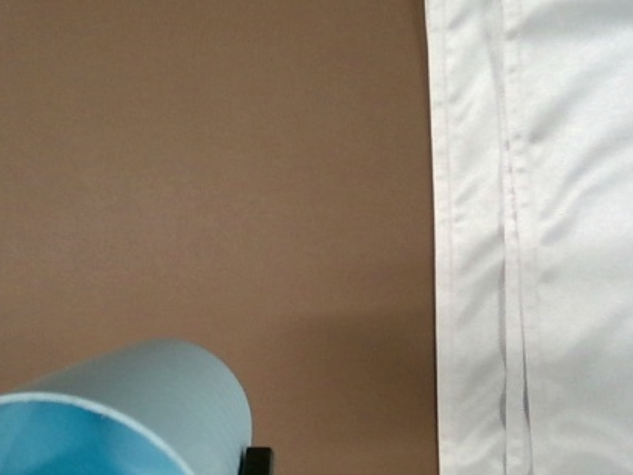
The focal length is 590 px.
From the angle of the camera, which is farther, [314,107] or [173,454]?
[314,107]

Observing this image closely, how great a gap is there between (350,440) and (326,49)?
0.27m

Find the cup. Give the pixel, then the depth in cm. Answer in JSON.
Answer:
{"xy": [74, 451], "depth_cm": 18.2}

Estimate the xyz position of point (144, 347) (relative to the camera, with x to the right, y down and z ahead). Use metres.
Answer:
(-0.051, 0.032, 0.170)

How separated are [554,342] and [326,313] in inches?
5.90

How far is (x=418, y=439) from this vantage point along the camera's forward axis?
39.9 cm

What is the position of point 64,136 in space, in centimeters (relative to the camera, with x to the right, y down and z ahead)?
(-17.7, -7.1, 41.0)

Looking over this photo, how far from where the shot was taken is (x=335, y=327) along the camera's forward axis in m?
0.40

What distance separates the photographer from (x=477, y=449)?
395mm

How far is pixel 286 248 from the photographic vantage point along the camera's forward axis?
404 millimetres

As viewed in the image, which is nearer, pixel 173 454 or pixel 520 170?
pixel 173 454

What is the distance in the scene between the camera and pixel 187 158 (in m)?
0.41

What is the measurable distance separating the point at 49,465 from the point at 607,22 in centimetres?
40.3

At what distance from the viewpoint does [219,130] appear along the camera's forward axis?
1.334ft

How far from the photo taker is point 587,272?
0.39m

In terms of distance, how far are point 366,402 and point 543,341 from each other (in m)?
0.12

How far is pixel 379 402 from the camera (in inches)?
15.75

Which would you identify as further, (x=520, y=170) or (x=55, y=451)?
(x=520, y=170)
